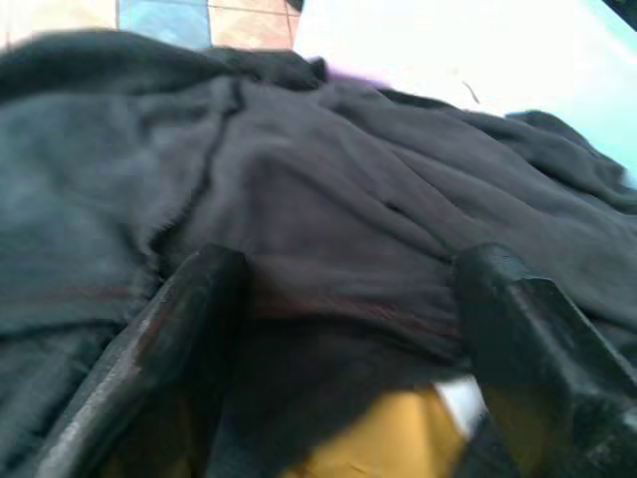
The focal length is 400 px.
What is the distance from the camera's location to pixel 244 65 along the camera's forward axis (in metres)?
0.167

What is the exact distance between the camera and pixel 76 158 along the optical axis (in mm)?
118

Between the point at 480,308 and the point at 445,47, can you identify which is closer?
the point at 480,308

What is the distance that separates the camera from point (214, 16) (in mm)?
829

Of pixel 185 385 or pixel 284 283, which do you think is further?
pixel 284 283

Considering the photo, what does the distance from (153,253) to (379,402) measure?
0.066 m

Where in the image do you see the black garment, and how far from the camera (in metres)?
(328,199), 0.117 metres

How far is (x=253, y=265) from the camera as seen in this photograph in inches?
4.03

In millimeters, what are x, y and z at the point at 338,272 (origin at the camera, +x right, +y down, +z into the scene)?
(6, 10, 105)

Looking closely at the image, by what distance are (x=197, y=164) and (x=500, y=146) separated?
11.5 centimetres

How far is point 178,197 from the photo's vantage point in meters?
0.110

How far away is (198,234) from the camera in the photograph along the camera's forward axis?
0.104 meters

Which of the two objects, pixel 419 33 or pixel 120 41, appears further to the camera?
pixel 419 33

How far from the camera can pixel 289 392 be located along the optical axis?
8.9 cm

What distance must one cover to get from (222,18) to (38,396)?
0.906 m

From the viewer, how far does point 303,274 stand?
0.103 m

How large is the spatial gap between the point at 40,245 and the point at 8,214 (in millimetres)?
13

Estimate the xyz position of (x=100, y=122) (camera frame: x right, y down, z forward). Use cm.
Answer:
(-6.9, -3.6, 12.7)
